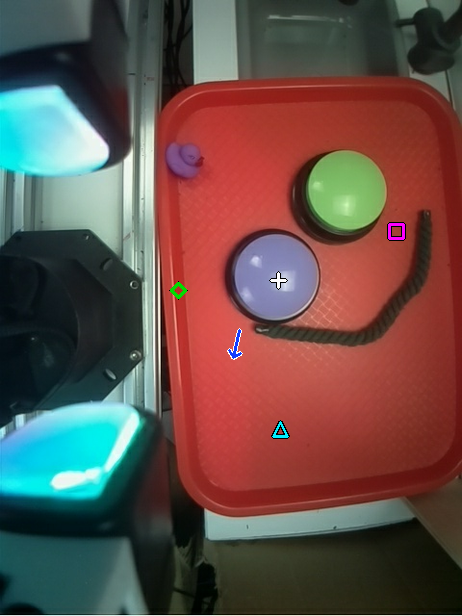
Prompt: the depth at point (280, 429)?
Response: 316mm

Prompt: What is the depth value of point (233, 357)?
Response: 313mm

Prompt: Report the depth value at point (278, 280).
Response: 280mm

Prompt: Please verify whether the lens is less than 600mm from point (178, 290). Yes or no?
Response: yes

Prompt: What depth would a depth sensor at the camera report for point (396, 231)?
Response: 319mm

